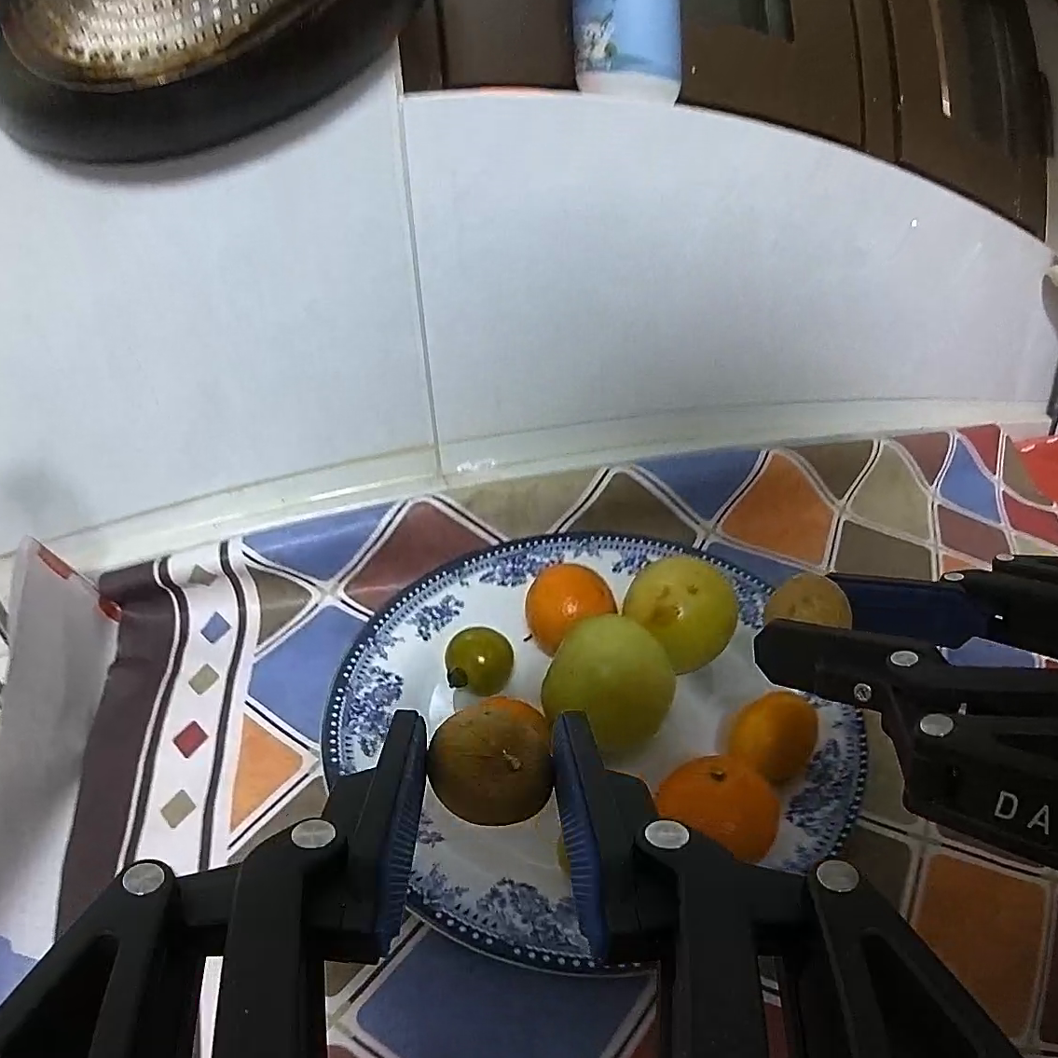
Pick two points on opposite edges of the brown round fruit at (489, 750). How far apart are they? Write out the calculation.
Actual size ≈ 2.8 cm
Edges: (487, 697), (492, 825)
Size in pixels = √((492 − 487)² + (825 − 697)²) = 128 px
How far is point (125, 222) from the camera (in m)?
0.184
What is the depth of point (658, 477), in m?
0.303
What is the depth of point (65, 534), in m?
0.263
